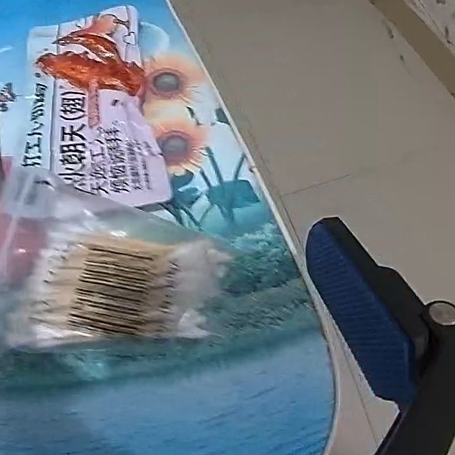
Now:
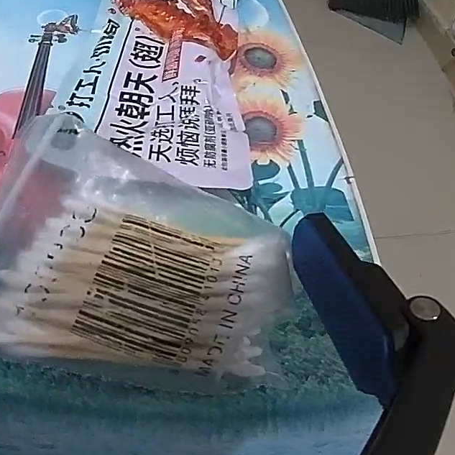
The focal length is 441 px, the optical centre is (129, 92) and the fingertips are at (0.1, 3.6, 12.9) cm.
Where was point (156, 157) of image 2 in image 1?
[97, 192]
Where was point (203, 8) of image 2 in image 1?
[110, 53]
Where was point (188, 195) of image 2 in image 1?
[129, 216]
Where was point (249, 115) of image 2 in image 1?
[163, 136]
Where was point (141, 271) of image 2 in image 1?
[105, 282]
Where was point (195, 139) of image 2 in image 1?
[123, 171]
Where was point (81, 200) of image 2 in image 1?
[56, 239]
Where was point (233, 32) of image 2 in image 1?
[138, 68]
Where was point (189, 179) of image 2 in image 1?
[126, 202]
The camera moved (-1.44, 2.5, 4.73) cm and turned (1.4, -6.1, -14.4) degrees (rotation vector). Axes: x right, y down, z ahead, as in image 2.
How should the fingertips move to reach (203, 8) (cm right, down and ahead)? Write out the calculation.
Match in image 1: (110, 53)
Lens distortion: small
With the camera's turn undone = (110, 53) rotated by (-1.4, 6.1, 14.4) degrees = (165, 66)
Shift in y = 66 - 8 = 58 px
Pixels from centre = 66 - 92 = -26 px
Depth = (focal length * move down - pixels from centre * move ahead) / shift = (441 * 2.5 - (-26) * 4.73) / 58 = (1102.5 - (-122.98)) / 58 = 1225.48 / 58 = 21.1 cm
Right of the camera = (x - centre x) * depth / focal length = (203 - 129) * 21.1 / 441 = 3.5 cm
Down from the camera = (y - centre y) * depth / focal length = (8 - 92) * 21.1 / 441 = -4.0 cm
From the fingertips = (right, down, depth) - fingertips = (3.5, -4.0, 21.1) - (0.1, 3.6, 12.9) = (3.4, -7.6, 8.2) cm
Between the fingers? no
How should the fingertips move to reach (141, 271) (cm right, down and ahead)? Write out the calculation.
Match in image 1: (105, 282)
Lens distortion: too large to triangulate
Estimated depth ~ 9.9 cm
Right of the camera ~ 0.3 cm
Down from the camera ~ 4.3 cm
From the fingertips = (right, down, depth) - fingertips = (0.3, 4.3, 9.9) - (0.1, 3.6, 12.9) = (0.2, 0.7, -3.0) cm
Between the fingers? maybe
